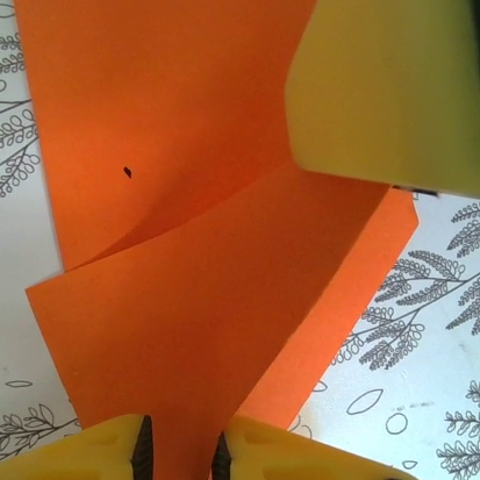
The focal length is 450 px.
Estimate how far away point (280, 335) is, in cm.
9.4
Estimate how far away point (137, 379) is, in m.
0.10
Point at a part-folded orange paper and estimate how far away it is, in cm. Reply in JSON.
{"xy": [224, 266], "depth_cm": 9.6}
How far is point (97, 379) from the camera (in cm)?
10.4
